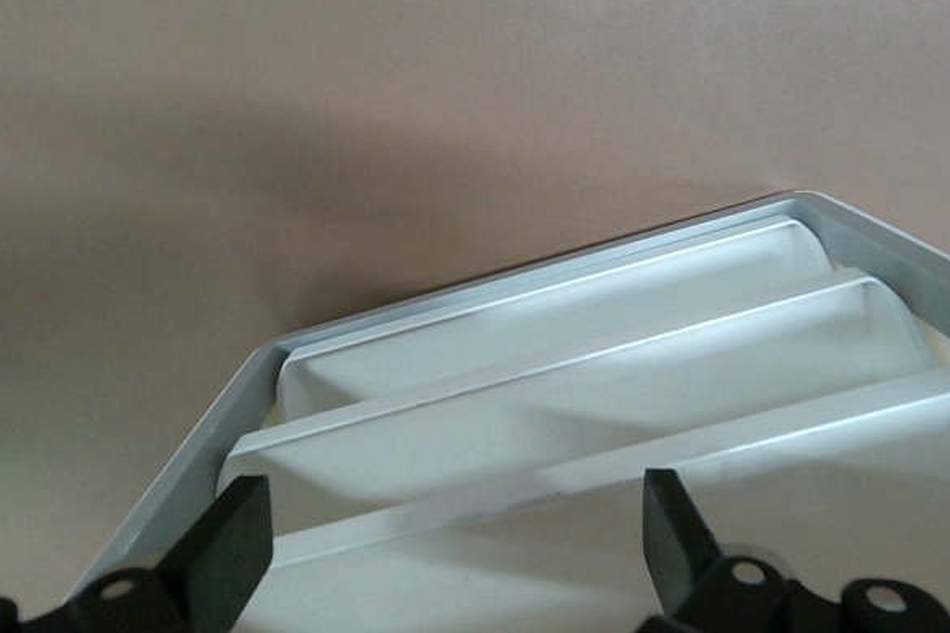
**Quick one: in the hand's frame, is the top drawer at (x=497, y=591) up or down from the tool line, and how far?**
down 3.6 centimeters

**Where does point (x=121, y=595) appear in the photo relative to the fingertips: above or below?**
below

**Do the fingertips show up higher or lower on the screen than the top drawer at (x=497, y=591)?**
higher

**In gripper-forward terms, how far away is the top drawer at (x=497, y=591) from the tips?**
approx. 1 centimeter

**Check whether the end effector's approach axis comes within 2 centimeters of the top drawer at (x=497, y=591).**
no

